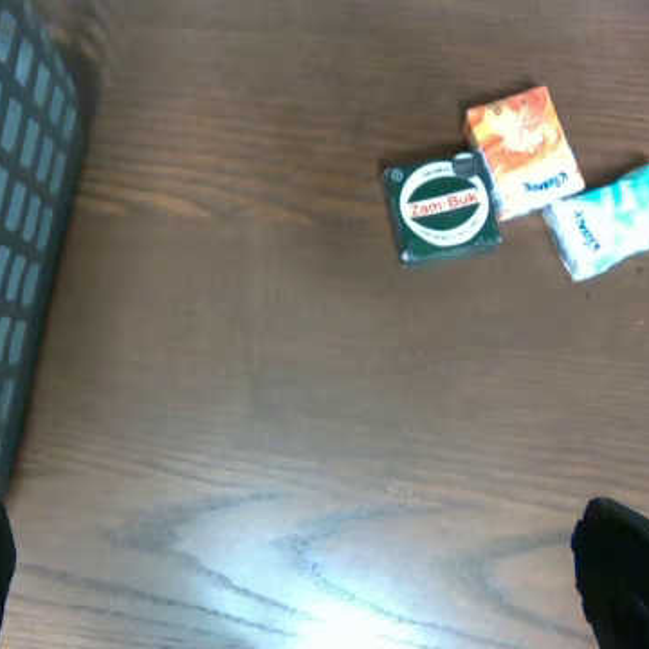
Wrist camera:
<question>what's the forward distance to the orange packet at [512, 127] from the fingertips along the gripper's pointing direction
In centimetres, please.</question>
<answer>31.9</answer>
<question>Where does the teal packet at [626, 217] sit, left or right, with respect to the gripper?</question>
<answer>right</answer>
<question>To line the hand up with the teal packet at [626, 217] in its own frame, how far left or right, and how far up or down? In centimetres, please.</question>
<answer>right: 20.6, down: 2.4</answer>
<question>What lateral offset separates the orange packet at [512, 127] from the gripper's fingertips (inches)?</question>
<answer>right: 5.6</answer>
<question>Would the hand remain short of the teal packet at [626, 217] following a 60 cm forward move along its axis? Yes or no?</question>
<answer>no</answer>
